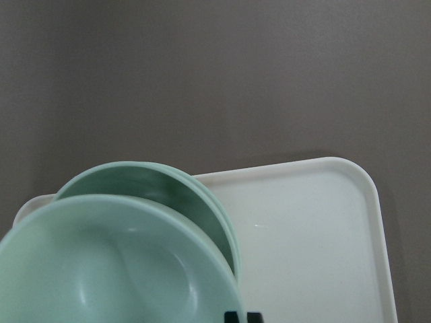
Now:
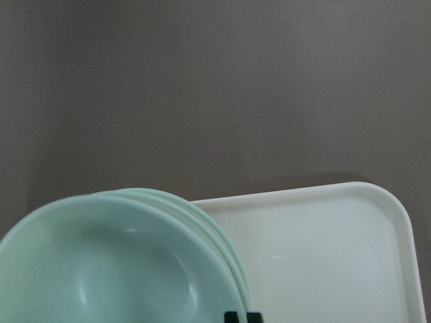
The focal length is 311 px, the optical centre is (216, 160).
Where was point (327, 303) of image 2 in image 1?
[305, 264]
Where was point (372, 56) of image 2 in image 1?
[344, 46]
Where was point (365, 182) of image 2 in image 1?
[338, 157]
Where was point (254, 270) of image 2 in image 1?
[241, 237]
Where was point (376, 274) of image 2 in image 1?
[348, 239]
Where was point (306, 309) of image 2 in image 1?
[287, 270]
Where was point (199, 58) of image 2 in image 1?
[191, 48]
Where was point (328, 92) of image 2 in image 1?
[306, 78]
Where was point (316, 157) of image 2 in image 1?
[295, 136]
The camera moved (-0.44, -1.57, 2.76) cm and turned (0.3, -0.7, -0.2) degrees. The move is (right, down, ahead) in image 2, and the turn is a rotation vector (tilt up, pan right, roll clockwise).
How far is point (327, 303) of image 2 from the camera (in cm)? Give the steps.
Match in image 1: (305, 264)
Lens distortion: small
Corrected for the turn = (305, 264) rotated by (-0.3, 0.7, 0.2) degrees = (309, 267)
Shift in y = 267 − 303 = -36 px
Pixels from centre = 267 − 160 = 107 px
Depth = (focal length × move down − pixels from centre × move ahead) / shift = (311 × (-1.57) − 107 × 2.76) / (-36) = (-488.27 − 295.32) / (-36) = -783.59 / (-36) = 21.8 cm
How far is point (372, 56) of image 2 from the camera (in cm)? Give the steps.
Match in image 1: (344, 46)
Lens distortion: small
Corrected for the turn = (344, 46) rotated by (-0.3, 0.7, 0.2) degrees = (349, 48)
Shift in x = 349 − 372 = -23 px
Pixels from centre = 349 − 216 = 133 px
Depth = (focal length × move right − pixels from centre × move ahead) / shift = (311 × (-0.44) − 133 × 2.76) / (-23) = (-136.84 − 367.08) / (-23) = -503.92 / (-23) = 21.9 cm
